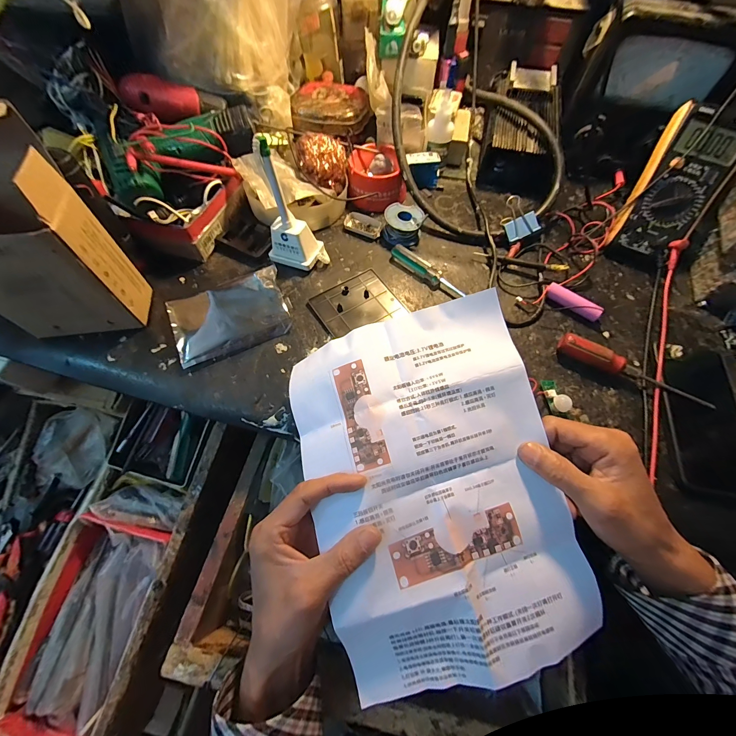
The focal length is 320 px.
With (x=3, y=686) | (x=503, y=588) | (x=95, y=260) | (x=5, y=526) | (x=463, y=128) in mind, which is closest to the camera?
(x=503, y=588)

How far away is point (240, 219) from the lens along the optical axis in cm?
42.0

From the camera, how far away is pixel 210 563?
1.084 ft

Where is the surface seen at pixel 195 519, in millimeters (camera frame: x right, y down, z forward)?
(-200, 177, 377)

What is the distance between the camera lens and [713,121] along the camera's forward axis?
0.373 metres

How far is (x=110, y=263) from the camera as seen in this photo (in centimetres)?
31.4

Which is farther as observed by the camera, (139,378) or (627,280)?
(627,280)

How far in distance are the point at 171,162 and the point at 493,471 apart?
477mm

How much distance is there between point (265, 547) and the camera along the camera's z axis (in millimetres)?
248

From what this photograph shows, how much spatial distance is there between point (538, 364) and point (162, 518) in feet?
1.567

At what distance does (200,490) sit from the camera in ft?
1.237

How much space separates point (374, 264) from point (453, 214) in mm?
155

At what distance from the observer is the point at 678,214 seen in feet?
1.324

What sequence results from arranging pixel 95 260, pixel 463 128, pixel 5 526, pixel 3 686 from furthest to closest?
pixel 463 128
pixel 5 526
pixel 3 686
pixel 95 260

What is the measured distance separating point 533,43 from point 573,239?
12.94 inches

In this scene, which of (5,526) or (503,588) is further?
(5,526)

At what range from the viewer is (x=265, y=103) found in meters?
0.425

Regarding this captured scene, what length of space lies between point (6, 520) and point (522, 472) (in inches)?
23.16

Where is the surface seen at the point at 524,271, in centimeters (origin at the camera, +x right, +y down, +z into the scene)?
(20.6, -12.7, 42.6)

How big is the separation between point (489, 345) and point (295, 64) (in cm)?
57.3

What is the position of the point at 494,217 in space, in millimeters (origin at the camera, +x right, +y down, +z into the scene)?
(186, -220, 474)

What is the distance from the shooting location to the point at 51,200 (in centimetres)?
25.3

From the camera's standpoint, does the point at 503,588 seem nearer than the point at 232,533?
Yes
